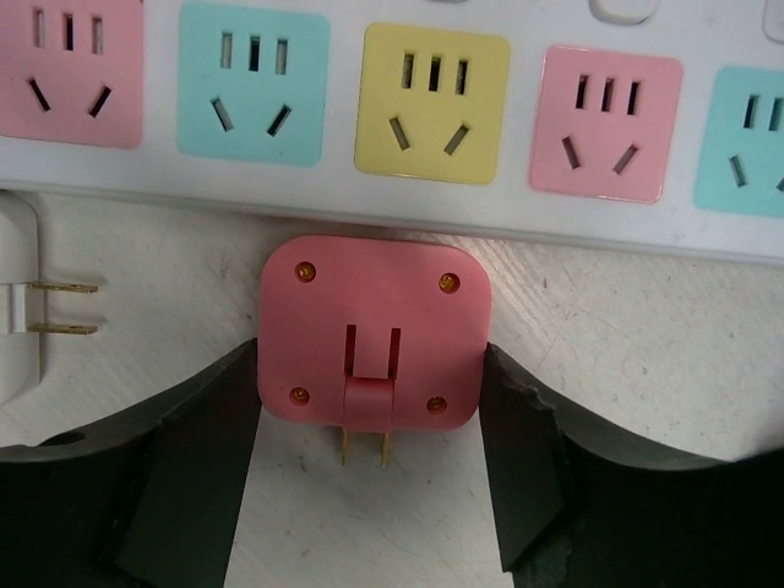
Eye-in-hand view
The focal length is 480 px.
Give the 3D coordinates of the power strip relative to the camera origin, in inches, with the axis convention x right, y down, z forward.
(2.3, -1.5, 4.5)
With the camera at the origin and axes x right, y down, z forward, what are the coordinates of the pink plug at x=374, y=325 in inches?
(-0.2, 0.3, 5.3)
